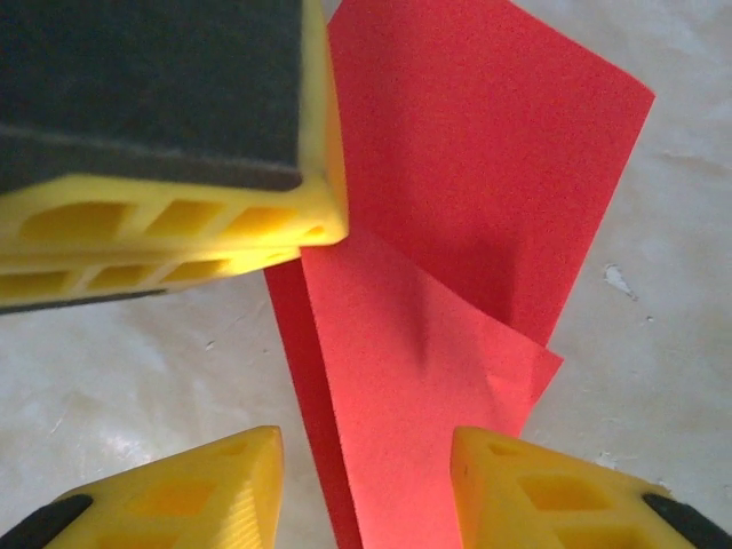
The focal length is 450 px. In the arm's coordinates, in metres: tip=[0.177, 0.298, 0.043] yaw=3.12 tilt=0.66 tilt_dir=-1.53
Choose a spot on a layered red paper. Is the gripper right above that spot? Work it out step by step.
Layered red paper: at (492, 132)
Going straight down, the gripper lands at: (373, 434)
Offset right in the picture: about 0.039 m
Offset up in the picture: about 0.091 m
Picture right, in the arm's axes = (cos(yaw), sin(yaw)) = (cos(3.12), sin(3.12)) = (-1.000, 0.022)
Picture up, in the arm's axes = (-sin(yaw), cos(yaw)) = (-0.022, -1.000)
Move = offset right * picture right + offset up * picture up = 0.039 * (-1.000, 0.022) + 0.091 * (-0.022, -1.000) = (-0.041, -0.090) m
Target = tip + move = (0.177, 0.298) + (-0.041, -0.090) = (0.136, 0.208) m
Distance to move = sqrt((-0.041)^2 + (-0.090)^2) = 0.099 m
Lined up (within 0.02 m)? 0.099 >= 0.02, so no
